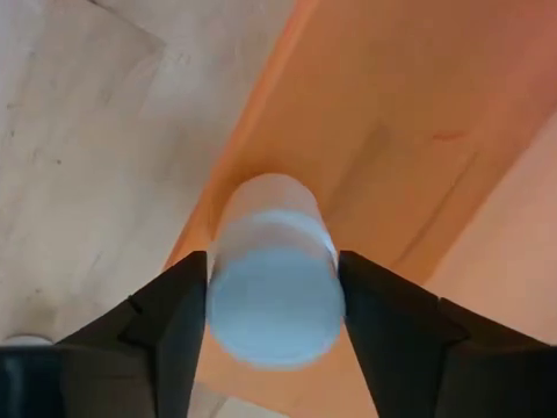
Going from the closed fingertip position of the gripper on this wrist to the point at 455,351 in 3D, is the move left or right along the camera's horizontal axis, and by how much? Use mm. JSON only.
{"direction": "right", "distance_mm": 26}

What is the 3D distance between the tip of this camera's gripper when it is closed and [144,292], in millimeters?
44

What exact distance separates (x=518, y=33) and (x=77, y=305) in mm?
226

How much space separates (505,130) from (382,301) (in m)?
0.127

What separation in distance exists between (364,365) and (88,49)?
145mm

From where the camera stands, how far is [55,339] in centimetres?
18.2

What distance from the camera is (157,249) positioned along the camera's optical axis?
0.559ft

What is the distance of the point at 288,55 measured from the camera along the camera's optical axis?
0.490 ft

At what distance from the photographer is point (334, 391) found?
20.8 cm

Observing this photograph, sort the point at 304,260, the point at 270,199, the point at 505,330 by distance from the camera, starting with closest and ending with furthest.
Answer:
the point at 505,330, the point at 304,260, the point at 270,199

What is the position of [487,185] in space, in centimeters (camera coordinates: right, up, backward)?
(9.3, 1.1, -17.6)

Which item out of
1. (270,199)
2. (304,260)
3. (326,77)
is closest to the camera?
(304,260)

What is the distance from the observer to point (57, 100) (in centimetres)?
14.5

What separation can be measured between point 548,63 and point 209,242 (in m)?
0.158

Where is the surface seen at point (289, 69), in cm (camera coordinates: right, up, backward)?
(0.4, 5.6, -15.1)

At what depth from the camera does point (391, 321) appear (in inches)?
2.98

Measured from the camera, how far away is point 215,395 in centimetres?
20.2

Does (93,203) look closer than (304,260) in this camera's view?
No

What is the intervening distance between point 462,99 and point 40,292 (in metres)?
0.210

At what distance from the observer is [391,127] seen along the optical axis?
6.42 inches

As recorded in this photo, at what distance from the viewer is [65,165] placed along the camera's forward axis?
0.154m

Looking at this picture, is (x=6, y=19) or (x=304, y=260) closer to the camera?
(x=304, y=260)

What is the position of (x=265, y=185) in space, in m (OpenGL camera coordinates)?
(-0.006, 0.009, -0.147)

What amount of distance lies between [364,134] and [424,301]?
102 mm

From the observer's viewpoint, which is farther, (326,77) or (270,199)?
(326,77)

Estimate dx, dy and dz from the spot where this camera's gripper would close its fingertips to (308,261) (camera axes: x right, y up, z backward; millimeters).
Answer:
(7, 5, 13)

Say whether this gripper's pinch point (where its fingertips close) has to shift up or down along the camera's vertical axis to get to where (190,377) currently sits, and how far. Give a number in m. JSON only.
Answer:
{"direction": "down", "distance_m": 0.021}
